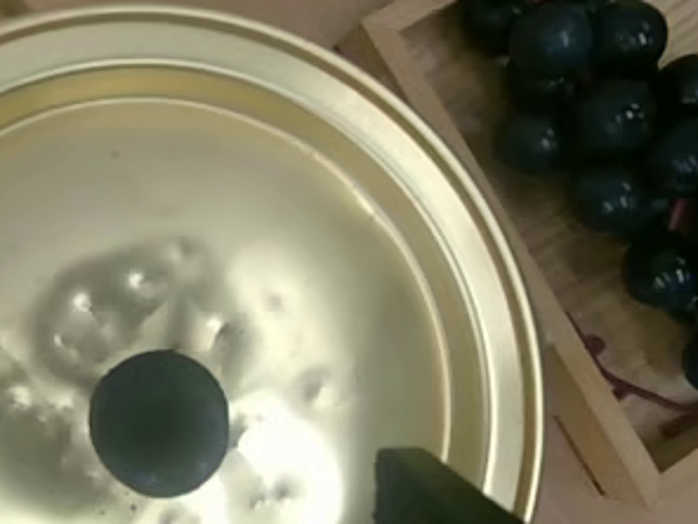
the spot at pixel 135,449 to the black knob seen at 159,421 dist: 0.6 cm
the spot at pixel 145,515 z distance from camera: 18.1 cm
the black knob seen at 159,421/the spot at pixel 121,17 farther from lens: the spot at pixel 121,17
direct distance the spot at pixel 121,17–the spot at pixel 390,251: 7.6 cm
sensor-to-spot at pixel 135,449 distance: 15.8 cm
